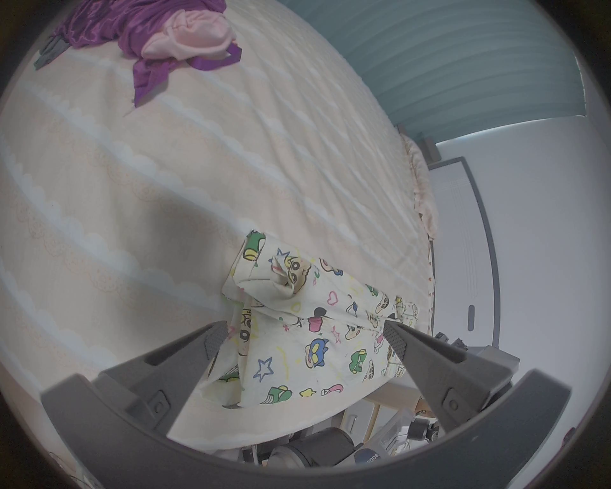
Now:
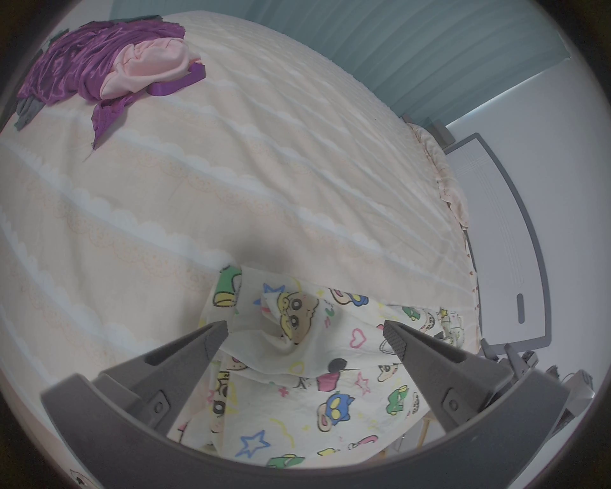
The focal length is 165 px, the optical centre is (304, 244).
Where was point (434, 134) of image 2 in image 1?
[423, 149]
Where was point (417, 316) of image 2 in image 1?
[376, 293]
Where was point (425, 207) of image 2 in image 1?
[399, 214]
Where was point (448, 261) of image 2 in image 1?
[410, 262]
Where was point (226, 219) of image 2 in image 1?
[255, 196]
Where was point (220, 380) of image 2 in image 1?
[244, 315]
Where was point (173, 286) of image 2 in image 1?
[213, 241]
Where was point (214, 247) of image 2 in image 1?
[246, 216]
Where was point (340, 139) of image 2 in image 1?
[341, 144]
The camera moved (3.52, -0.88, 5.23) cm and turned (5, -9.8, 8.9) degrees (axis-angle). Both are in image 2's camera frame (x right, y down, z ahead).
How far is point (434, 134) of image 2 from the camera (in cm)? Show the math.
In image 1: (423, 149)
Lens distortion: too large to triangulate
Depth ~ 102.0 cm
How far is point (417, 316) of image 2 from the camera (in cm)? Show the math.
In image 1: (376, 293)
Lens distortion: too large to triangulate
Depth ~ 20.0 cm
